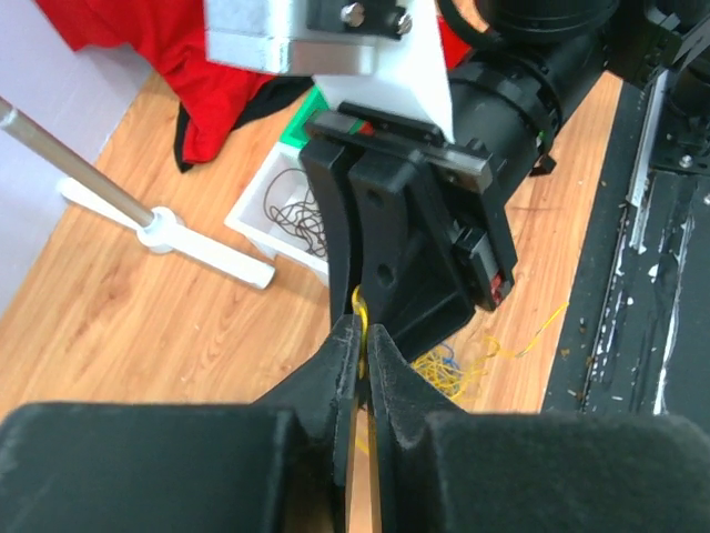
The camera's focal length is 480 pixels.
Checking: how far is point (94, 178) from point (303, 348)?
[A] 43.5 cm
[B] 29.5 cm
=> [B] 29.5 cm
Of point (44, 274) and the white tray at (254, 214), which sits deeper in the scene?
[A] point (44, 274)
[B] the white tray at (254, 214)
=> [A] point (44, 274)
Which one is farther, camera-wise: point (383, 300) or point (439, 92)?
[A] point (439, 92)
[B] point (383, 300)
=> [B] point (383, 300)
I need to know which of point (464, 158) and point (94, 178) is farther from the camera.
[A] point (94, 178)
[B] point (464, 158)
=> [A] point (94, 178)
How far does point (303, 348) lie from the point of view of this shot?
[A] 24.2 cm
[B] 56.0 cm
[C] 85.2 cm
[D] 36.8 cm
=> [B] 56.0 cm
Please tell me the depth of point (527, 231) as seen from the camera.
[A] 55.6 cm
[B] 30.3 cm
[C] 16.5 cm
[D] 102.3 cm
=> [A] 55.6 cm
